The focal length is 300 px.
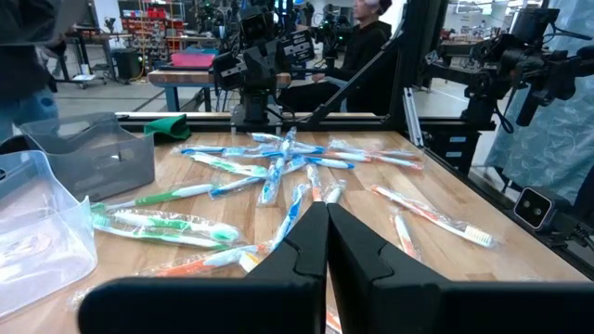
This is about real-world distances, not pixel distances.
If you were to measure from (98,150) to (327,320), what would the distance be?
1.221ft

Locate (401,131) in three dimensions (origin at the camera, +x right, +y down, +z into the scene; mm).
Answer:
(268, -99, 784)

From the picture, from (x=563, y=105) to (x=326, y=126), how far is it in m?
0.908

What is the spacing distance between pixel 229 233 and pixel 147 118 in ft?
1.823

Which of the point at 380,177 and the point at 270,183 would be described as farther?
the point at 380,177

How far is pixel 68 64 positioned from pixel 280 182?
5.636m

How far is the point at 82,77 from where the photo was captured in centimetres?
451.3

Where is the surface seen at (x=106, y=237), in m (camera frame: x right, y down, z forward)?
(-0.231, 0.082, 0.357)

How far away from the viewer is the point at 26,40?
430 millimetres

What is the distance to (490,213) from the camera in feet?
1.406

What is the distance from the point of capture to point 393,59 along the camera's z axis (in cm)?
76.2

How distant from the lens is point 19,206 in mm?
394

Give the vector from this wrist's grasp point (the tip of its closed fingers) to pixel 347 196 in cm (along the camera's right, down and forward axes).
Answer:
(6.6, 2.3, 36.3)

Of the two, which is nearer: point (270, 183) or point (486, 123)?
point (270, 183)

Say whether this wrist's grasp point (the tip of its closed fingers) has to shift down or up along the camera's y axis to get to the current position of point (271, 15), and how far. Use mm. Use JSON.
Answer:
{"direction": "up", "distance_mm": 307}

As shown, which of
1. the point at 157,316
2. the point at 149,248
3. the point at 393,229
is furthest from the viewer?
the point at 393,229

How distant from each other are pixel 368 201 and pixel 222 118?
487mm

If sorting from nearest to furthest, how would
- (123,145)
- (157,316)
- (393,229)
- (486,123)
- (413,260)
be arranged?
(157,316)
(413,260)
(393,229)
(123,145)
(486,123)

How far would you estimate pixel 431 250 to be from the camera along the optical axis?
352mm

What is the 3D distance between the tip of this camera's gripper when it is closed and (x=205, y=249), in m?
0.274

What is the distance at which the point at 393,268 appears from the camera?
0.202 feet

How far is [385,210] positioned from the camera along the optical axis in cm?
43.5

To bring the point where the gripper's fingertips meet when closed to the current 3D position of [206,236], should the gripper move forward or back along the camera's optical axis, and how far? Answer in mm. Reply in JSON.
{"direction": "forward", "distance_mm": 254}

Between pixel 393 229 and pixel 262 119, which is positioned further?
pixel 262 119

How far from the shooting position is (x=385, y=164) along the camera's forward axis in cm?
58.5

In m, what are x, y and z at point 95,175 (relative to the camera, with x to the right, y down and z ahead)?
(-0.287, 0.009, 0.420)

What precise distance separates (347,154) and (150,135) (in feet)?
1.185
